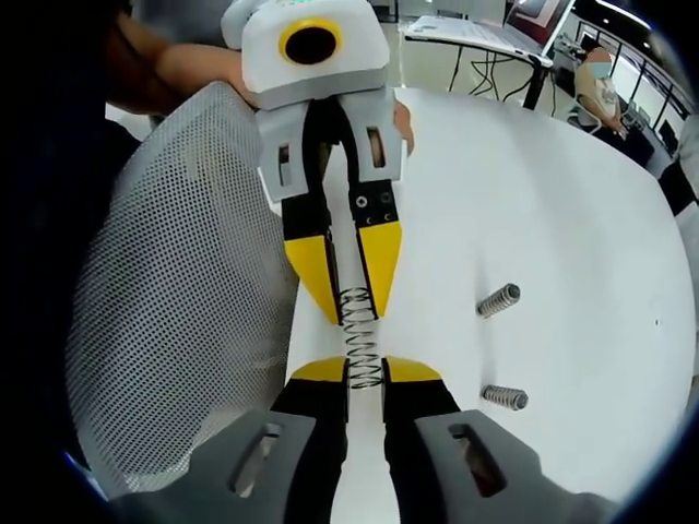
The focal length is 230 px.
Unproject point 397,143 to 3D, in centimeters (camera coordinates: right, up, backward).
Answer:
(2.0, 6.0, -11.2)

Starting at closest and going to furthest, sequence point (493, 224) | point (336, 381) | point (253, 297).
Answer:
1. point (336, 381)
2. point (253, 297)
3. point (493, 224)

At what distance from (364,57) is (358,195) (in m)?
0.07

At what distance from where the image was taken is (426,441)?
43mm

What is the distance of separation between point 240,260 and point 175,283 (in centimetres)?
6.8

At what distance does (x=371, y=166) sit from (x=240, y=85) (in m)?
0.16

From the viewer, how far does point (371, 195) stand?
112mm

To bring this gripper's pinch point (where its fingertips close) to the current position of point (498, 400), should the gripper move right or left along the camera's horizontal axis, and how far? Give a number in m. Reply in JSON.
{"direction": "right", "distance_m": 0.101}

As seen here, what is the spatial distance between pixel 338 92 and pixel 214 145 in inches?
4.67

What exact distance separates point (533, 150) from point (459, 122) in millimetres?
138

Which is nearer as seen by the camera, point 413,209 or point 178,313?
point 178,313

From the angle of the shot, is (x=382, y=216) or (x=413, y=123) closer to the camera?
(x=382, y=216)

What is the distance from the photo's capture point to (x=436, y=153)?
0.28 m

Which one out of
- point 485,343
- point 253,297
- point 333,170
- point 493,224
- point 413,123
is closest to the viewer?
point 485,343

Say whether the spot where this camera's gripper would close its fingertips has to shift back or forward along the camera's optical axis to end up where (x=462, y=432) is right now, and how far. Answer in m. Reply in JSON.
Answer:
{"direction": "back", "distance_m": 0.078}

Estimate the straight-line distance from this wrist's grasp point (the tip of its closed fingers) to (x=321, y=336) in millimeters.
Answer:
77

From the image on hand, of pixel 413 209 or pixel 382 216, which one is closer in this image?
pixel 382 216

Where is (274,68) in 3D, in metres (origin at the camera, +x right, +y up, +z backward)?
(-0.040, 0.089, -0.077)

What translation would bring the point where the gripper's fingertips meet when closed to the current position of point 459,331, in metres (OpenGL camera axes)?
(0.083, -0.004, -0.055)

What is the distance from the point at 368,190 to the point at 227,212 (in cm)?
13.4

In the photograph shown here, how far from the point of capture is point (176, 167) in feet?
0.41

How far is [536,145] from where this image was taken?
0.28 meters

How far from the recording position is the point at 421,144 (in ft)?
0.94

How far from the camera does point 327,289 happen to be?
11.3cm

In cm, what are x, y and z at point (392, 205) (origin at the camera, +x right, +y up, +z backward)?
(1.7, 2.5, -11.1)

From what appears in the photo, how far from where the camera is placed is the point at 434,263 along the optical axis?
0.21m

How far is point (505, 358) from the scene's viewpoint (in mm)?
163
